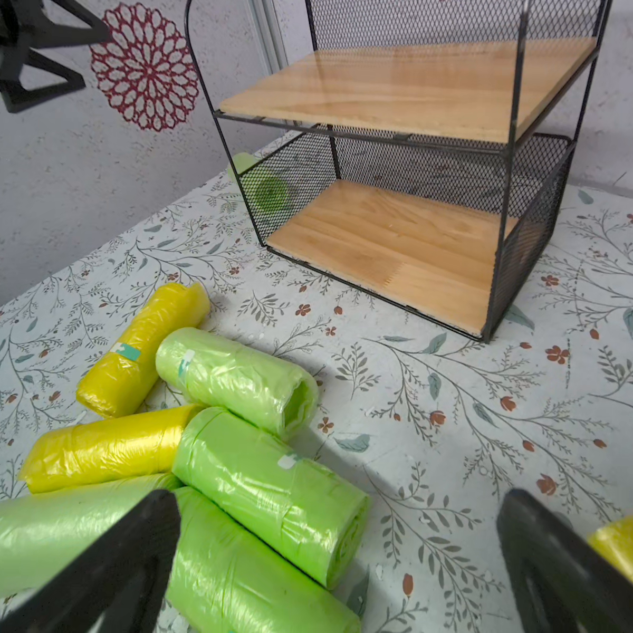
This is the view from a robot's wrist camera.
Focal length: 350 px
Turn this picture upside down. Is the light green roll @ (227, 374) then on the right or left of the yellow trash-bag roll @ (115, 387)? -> left
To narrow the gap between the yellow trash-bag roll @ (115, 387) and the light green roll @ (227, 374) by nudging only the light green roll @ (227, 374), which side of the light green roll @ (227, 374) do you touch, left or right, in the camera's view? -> right
